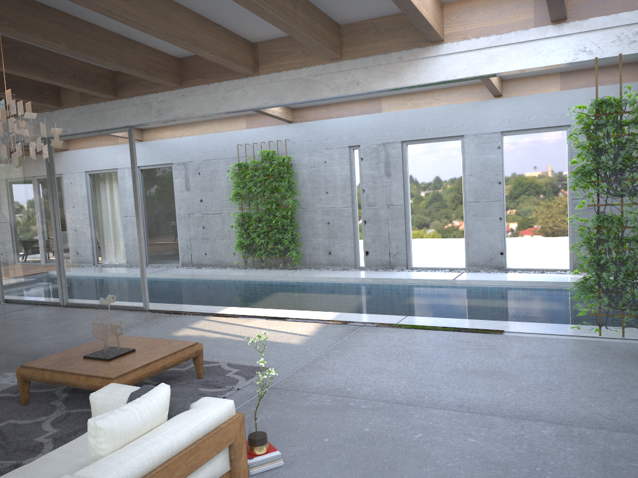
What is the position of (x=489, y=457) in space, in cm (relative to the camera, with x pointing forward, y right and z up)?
(330, 102, -131)

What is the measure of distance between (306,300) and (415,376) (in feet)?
13.2

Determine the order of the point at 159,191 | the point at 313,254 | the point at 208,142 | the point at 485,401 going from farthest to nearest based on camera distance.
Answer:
the point at 159,191 > the point at 208,142 > the point at 313,254 > the point at 485,401

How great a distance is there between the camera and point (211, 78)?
7.16 meters

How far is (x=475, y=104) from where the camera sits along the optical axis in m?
9.85

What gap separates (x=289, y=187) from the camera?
11.5 m

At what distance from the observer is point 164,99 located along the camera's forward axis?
754 cm

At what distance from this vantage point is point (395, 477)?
314 centimetres

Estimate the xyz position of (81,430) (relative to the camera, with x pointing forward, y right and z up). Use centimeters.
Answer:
(400, -172, -139)

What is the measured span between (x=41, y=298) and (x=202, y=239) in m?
4.17

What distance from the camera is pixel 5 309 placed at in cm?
913

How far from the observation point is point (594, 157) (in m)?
5.31

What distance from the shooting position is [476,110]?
9.85m

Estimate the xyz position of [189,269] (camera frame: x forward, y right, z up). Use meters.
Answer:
(12.65, -2.97, -0.71)

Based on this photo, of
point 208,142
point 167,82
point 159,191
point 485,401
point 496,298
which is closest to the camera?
point 485,401

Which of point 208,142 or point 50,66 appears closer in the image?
point 50,66

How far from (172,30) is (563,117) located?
263 inches

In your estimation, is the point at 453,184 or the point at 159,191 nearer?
the point at 453,184

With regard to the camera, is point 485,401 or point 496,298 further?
point 496,298

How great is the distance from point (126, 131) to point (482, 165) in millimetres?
6033

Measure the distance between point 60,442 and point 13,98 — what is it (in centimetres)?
578

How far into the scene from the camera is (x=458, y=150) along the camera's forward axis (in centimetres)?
1014

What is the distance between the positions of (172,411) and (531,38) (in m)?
4.76
